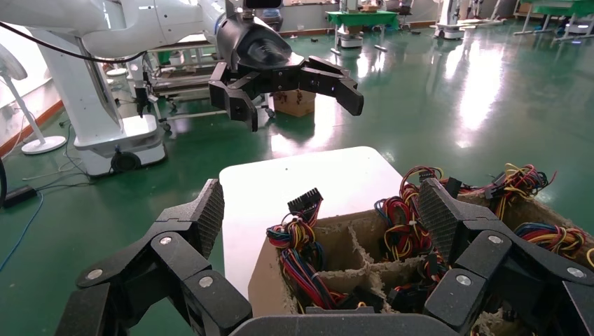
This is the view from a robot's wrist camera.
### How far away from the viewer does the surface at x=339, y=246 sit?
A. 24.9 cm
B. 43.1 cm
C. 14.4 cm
B.

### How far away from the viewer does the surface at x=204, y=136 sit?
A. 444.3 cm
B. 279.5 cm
B.

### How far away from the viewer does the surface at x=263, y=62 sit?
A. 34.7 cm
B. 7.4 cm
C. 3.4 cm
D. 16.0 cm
A.

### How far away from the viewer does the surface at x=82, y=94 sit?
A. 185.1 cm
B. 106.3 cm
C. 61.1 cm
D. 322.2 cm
A.

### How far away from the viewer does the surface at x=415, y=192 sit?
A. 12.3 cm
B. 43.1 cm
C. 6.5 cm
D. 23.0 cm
B.

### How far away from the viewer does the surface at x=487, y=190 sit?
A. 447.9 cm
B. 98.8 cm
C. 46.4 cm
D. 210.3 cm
C.

